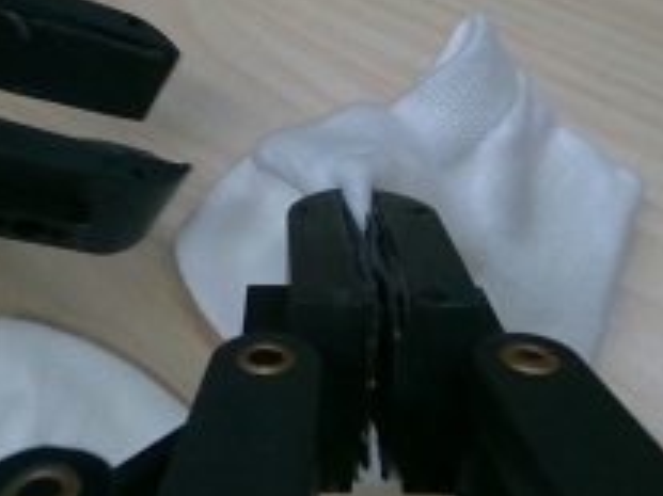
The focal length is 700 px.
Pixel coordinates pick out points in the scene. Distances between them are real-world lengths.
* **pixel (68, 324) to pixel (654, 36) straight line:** 180 mm
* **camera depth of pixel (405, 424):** 78 mm
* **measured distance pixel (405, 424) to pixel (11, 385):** 123 mm
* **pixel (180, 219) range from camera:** 186 mm
